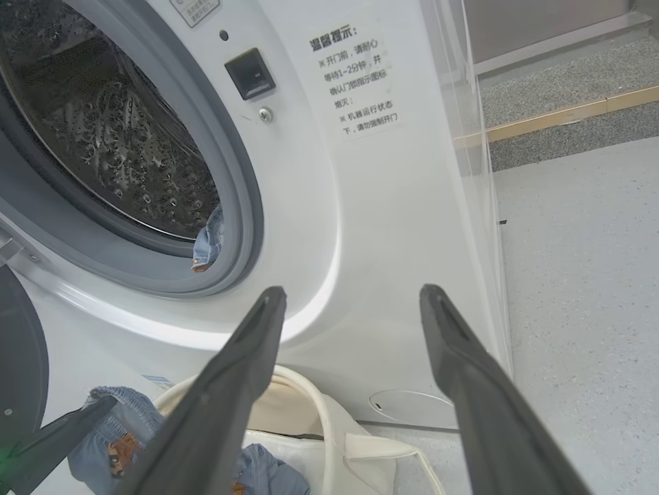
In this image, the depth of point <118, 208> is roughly 17.5 in.
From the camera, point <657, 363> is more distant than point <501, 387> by 12.7 in.
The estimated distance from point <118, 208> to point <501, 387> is 19.3 in.
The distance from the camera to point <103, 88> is 21.9 in.
